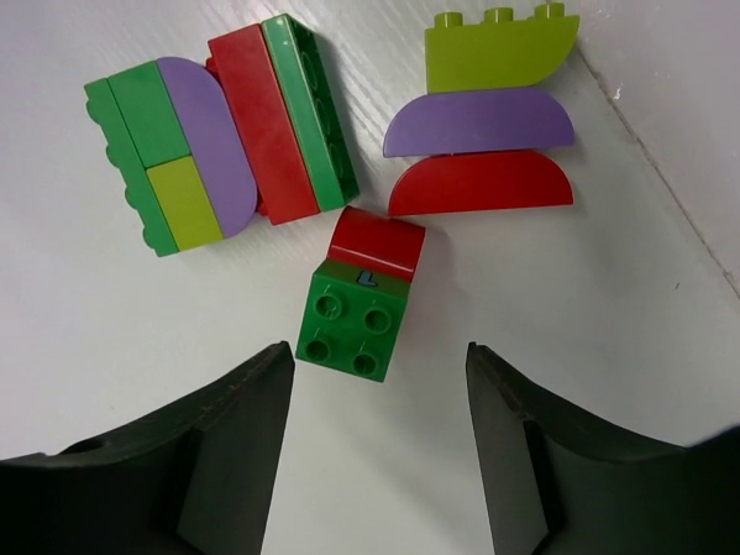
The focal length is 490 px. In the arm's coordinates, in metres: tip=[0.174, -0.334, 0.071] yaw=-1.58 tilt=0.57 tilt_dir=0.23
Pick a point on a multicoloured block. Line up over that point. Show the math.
Multicoloured block: pixel (216, 136)
Going straight down, the gripper lands at: (382, 346)
Error right in the picture ≈ -0.062 m
Error up in the picture ≈ 0.064 m
Picture right, in the arm's axes = (cos(yaw), sin(yaw)) = (cos(-1.58), sin(-1.58)) = (-0.009, -1.000)
Picture up, in the arm's axes = (-sin(yaw), cos(yaw)) = (1.000, -0.009)
Move = error right × picture right + error up × picture up = -0.062 × (-0.009, -1.000) + 0.064 × (1.000, -0.009) = (0.065, 0.061) m
Goal = tip + move = (0.174, -0.334) + (0.065, 0.061) = (0.239, -0.273) m
Length of the move = √(0.065² + 0.061²) = 0.089 m
Lined up before moving (within 0.02 m)? 0.089 ≥ 0.02, so no
